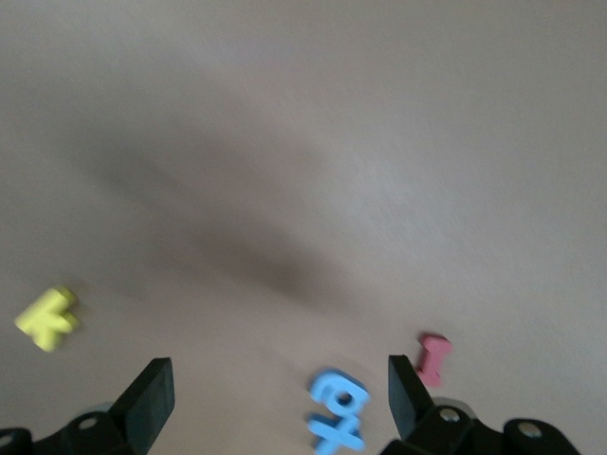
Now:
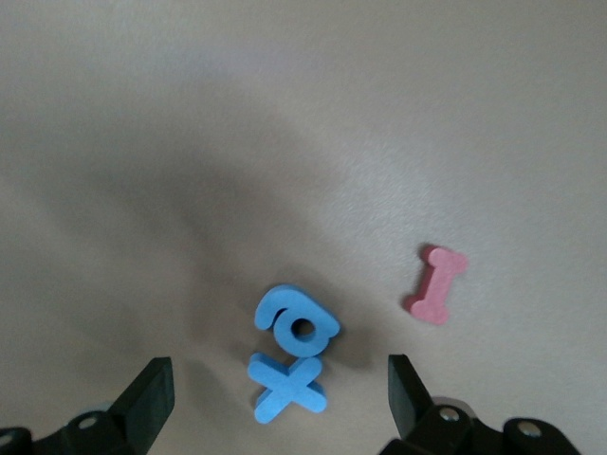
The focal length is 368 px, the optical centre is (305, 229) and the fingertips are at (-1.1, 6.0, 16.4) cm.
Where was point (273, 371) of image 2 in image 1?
[326, 426]
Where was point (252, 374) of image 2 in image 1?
[312, 429]
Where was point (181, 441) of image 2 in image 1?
out of view
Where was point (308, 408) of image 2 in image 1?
[351, 447]
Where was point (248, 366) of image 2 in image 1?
[309, 424]
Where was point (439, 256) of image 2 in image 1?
[432, 343]
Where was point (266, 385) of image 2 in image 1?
[321, 435]
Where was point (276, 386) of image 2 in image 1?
[329, 435]
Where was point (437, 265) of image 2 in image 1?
[431, 348]
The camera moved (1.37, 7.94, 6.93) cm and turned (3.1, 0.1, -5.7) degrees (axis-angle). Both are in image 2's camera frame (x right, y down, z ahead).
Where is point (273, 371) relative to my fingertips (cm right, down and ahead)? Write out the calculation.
In image 1: (326, 426)
Lens distortion: small
With the camera's turn undone = (326, 426) rotated by (-3.1, -0.1, 5.7) degrees = (305, 453)
Parallax in y = 453 - 371 = 82 px
Pixels from centre = 453 - 229 = 224 px
Depth = (focal length * move down - pixels from centre * move ahead) / parallax = (368 * 7.94 - 224 * 6.93) / 82 = (2921.92 - 1552.32) / 82 = 1369.6 / 82 = 16.7 cm
Right of the camera = (x - centre x) * depth / focal length = (273 - 305) * 16.7 / 368 = -1.5 cm
Down from the camera = (y - centre y) * depth / focal length = (371 - 229) * 16.7 / 368 = 6.4 cm
Offset = (right, down, depth) - fingertips = (-1.5, 6.4, 16.7) - (-1.1, 6.0, 16.4) = (-0.4, 0.4, 0.3) cm
Between the fingers? yes
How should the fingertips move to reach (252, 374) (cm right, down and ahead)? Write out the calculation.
In image 1: (312, 429)
Lens distortion: small
With the camera's turn undone = (312, 429) rotated by (-3.1, -0.1, 5.7) degrees = (290, 455)
Parallax in y = 455 - 374 = 81 px
Pixels from centre = 455 - 229 = 226 px
Depth = (focal length * move down - pixels from centre * move ahead) / parallax = (368 * 7.94 - 226 * 6.93) / 81 = (2921.92 - 1566.18) / 81 = 1355.74 / 81 = 16.7 cm
Right of the camera = (x - centre x) * depth / focal length = (252 - 305) * 16.7 / 368 = -2.4 cm
Down from the camera = (y - centre y) * depth / focal length = (374 - 229) * 16.7 / 368 = 6.6 cm
Offset = (right, down, depth) - fingertips = (-2.4, 6.6, 16.7) - (-1.1, 6.0, 16.4) = (-1.3, 0.6, 0.3) cm
Between the fingers? yes
